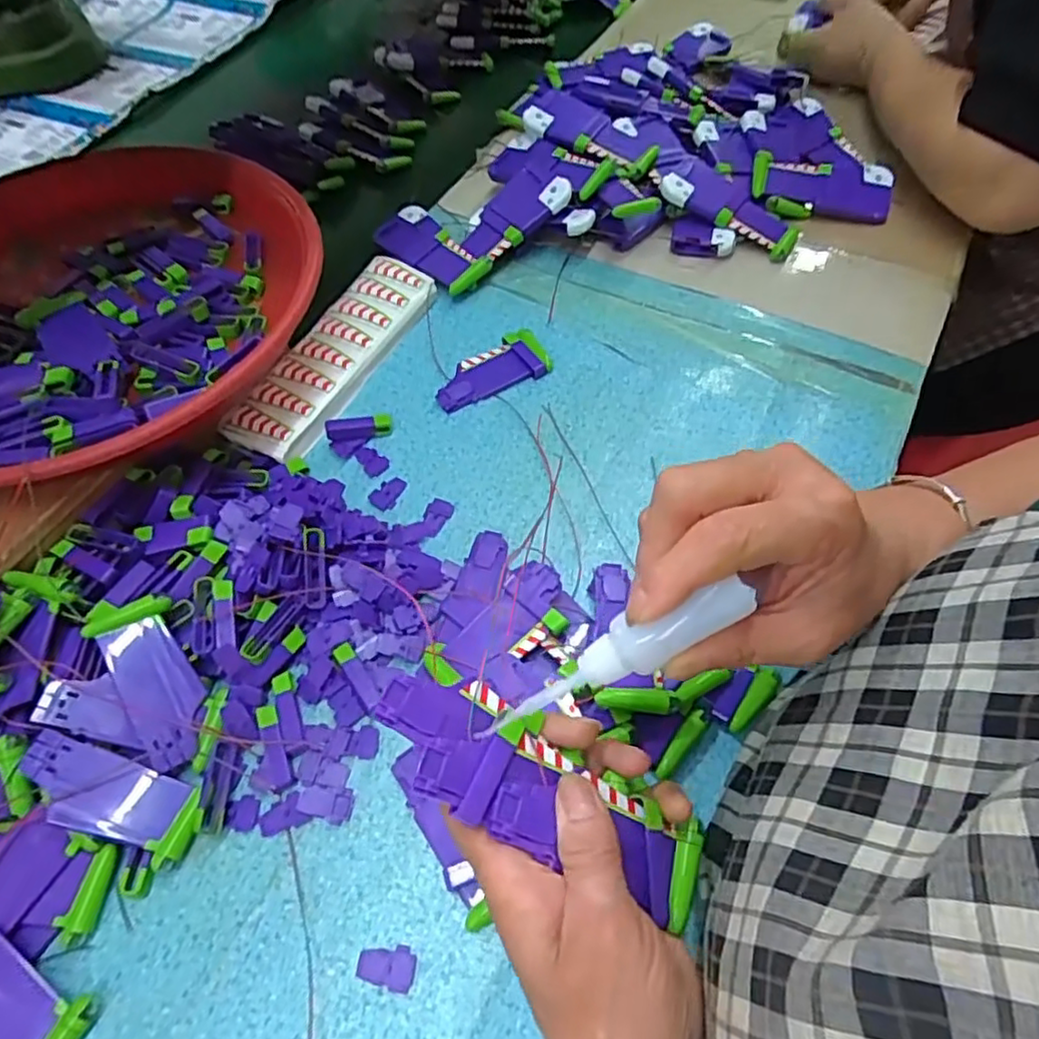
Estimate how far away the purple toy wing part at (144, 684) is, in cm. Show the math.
Edges: (127, 623), (189, 760)
Actual span ~ 8.0 cm
Span in pixels = sqrt((189 - 127)**2 + (760 - 623)**2) = 150 px
Focal length ~ 660 px
Distance from the camera = focal length * actual span / span in pixels = 660 * 8.0 / 150 = 35.2 cm
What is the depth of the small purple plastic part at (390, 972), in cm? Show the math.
Edges: (356, 969), (416, 969)
Actual span ~ 2.8 cm
Span in pixels = 416 - 356 = 60 px
Distance from the camera = focal length * actual span / span in pixels = 660 * 2.8 / 60 = 30.8 cm
